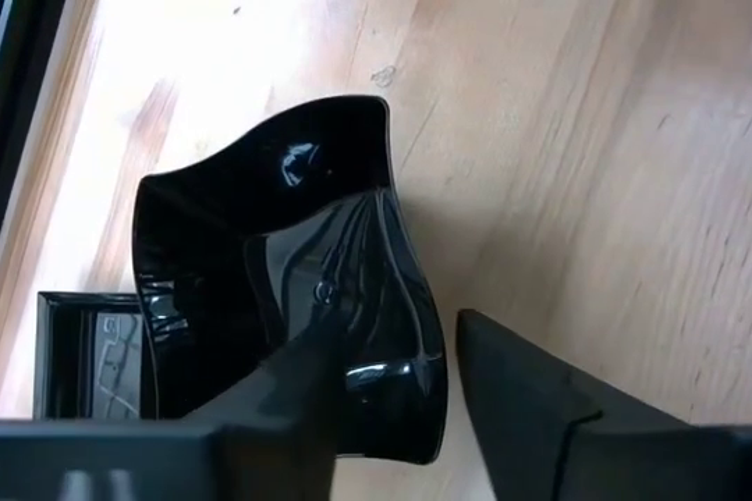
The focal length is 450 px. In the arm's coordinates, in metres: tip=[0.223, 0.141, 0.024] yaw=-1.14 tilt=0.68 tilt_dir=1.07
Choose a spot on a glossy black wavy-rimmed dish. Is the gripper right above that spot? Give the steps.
Glossy black wavy-rimmed dish: pixel (270, 238)
Where the gripper would land: (417, 333)
Error right in the image ≈ -0.050 m
Error up in the image ≈ 0.030 m
Image right, in the arm's axes = (cos(yaw), sin(yaw)) = (cos(-1.14), sin(-1.14)) = (0.418, -0.909)
Image up, in the arm's axes = (-sin(yaw), cos(yaw)) = (0.909, 0.418)
Move = error right × image right + error up × image up = -0.050 × (0.418, -0.909) + 0.030 × (0.909, 0.418) = (0.006, 0.058) m
New position = tip + move = (0.223, 0.141) + (0.006, 0.058) = (0.229, 0.199) m
Distance to move = √(0.006² + 0.058²) = 0.058 m
Lined up (within 0.02 m)? 0.058 ≥ 0.02, so no
